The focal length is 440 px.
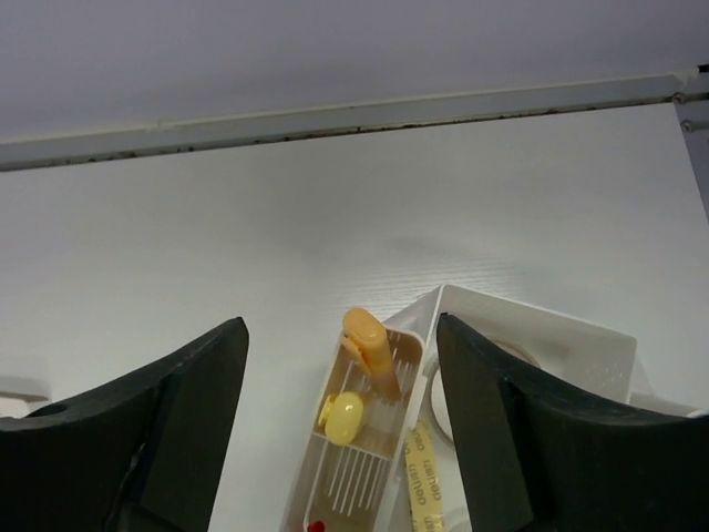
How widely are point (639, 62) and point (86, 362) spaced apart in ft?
1.869

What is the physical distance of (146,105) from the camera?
1.333 ft

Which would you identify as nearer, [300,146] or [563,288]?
[563,288]

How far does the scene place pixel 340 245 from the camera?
38.3cm

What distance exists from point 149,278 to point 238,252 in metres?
0.082

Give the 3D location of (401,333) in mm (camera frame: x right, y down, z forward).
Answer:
(23, 33, 229)

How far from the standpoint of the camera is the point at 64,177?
411 mm

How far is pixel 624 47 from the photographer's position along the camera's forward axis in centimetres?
39.0

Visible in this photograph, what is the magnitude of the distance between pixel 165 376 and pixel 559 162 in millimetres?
393

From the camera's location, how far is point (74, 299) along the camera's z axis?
381mm

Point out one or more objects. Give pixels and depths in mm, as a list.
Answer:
- organizer [521, 316]: 273 mm

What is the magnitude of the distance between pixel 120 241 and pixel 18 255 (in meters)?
0.095

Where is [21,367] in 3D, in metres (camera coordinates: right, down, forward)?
(-0.285, 0.084, 0.368)

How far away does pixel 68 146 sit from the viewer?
427 millimetres

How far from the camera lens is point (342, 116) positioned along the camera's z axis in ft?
1.390

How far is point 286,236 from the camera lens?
0.387 metres

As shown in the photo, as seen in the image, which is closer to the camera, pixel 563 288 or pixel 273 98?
pixel 563 288

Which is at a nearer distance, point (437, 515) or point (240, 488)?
point (437, 515)
